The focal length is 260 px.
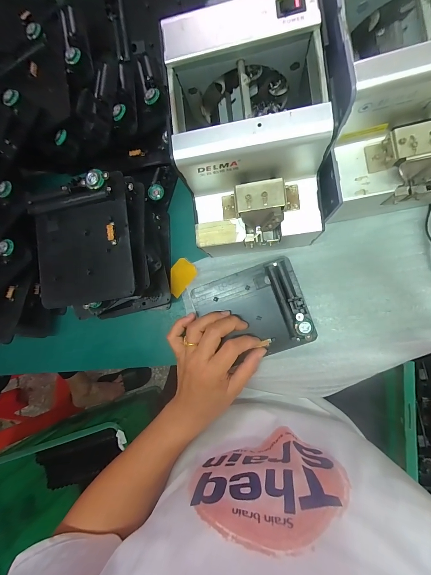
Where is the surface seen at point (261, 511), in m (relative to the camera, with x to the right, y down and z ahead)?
(0.035, 0.171, 0.199)

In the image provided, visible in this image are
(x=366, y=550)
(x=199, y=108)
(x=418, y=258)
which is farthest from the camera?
(x=418, y=258)

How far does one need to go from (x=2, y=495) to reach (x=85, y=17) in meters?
1.43

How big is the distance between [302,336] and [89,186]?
0.28m

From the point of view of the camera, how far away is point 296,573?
166mm

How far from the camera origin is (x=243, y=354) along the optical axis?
32.3cm

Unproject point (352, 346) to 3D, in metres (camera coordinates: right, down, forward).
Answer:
(0.162, 0.070, 0.310)

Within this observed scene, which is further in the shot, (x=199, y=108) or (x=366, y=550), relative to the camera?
(x=199, y=108)

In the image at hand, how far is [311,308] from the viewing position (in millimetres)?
324

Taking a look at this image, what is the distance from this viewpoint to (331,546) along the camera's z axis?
17.4 centimetres

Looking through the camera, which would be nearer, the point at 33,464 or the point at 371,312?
the point at 371,312

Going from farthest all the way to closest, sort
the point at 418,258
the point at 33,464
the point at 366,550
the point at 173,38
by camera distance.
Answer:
the point at 33,464, the point at 418,258, the point at 173,38, the point at 366,550

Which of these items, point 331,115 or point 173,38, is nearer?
point 331,115

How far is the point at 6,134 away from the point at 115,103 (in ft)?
0.43

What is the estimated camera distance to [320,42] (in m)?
0.19

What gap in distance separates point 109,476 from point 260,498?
0.22 m

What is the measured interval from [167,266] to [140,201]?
3.43 inches

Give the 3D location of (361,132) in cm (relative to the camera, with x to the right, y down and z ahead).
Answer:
(13.1, -13.9, 23.5)

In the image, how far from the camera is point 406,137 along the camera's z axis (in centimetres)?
21.6

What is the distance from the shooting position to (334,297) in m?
0.32

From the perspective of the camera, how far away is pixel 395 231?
304mm

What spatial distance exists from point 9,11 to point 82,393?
1073 millimetres

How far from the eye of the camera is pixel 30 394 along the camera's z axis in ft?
4.17
